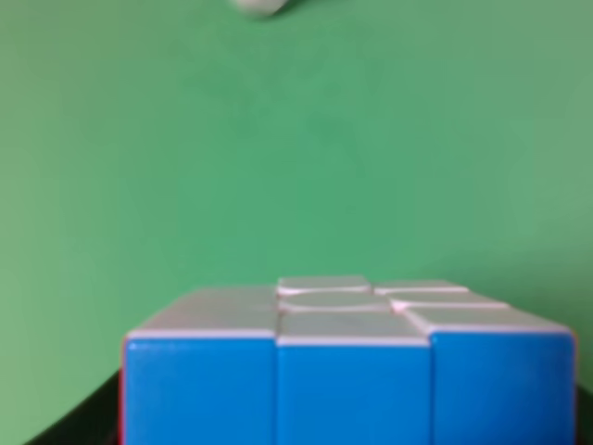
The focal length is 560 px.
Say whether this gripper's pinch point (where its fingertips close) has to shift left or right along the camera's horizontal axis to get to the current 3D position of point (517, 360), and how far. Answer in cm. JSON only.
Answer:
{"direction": "right", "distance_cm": 2.5}

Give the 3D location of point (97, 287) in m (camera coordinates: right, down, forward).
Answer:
(-0.120, 0.036, 0.333)

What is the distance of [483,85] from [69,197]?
271 mm

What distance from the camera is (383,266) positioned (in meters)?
0.343

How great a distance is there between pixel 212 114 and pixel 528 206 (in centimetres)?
20.7

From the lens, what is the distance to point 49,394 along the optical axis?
0.321 metres

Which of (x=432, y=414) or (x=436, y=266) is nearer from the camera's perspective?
(x=432, y=414)

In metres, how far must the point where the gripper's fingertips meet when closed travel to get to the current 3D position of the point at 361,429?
0.051

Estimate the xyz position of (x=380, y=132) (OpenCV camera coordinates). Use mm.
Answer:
(50, -60, 360)

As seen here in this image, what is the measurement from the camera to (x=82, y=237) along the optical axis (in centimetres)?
33.8

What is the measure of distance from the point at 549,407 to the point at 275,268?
0.885 feet

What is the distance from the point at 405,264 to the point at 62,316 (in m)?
0.205

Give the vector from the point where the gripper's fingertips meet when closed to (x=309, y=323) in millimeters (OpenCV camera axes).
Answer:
(-2, -15, -39)

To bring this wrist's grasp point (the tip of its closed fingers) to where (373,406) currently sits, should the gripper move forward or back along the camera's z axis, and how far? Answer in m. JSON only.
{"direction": "back", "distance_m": 0.051}

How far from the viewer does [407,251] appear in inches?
13.60

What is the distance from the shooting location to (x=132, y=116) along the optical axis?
0.354 metres

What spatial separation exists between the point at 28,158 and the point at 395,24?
0.248 meters

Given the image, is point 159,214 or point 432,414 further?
point 159,214

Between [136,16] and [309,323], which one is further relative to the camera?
[136,16]

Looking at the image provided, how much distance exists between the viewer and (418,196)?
13.89 inches

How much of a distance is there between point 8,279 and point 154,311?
0.284ft

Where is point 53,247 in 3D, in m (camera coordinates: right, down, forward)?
(-0.147, 0.013, 0.336)

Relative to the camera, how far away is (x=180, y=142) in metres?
0.353

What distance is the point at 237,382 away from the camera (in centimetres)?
7.4

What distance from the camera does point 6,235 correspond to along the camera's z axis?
33.6 cm
